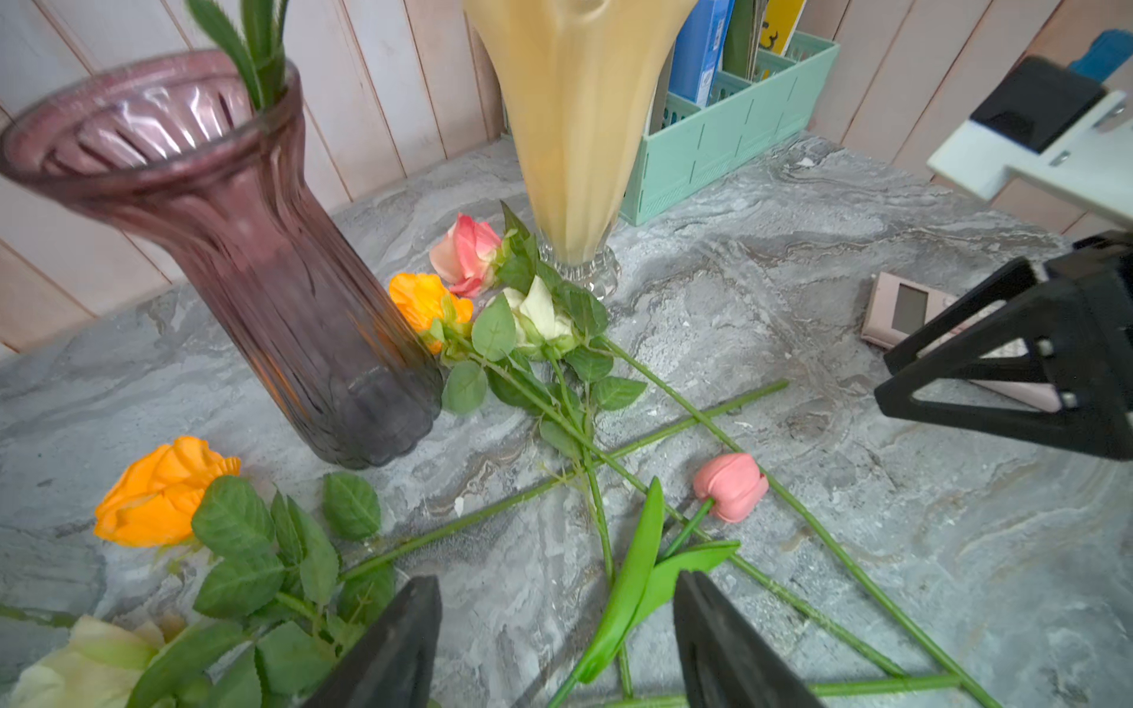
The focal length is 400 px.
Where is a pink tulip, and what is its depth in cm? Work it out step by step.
Location: (462, 256)
Edges: (444, 238), (493, 276)
Size in the image = √((493 − 444)² + (276 − 238)²) = 62 px
Real size ≈ 5.1 cm
Distance from the camera = focal length × real size / size in the image = 400 × 5.1 / 62 = 32.9 cm
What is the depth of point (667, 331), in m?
0.349
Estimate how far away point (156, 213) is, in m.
0.127
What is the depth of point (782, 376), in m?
0.320
